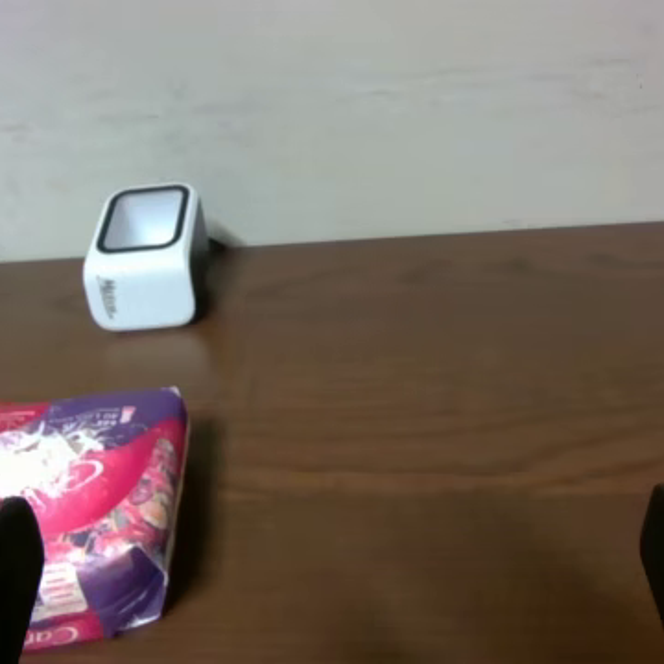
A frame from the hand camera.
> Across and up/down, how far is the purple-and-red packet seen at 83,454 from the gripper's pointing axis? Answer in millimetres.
Aligning the claw with the purple-and-red packet seen at 83,454 in the gripper's own frame takes 115 millimeters to the left and 96 millimeters down.
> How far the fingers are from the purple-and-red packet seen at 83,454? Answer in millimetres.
From the fingertips, the distance to the purple-and-red packet seen at 83,454 comes to 215 millimeters.
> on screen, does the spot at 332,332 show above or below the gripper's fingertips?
The spot at 332,332 appears above the gripper's fingertips in the image.
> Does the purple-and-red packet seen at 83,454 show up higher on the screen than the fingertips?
Yes.
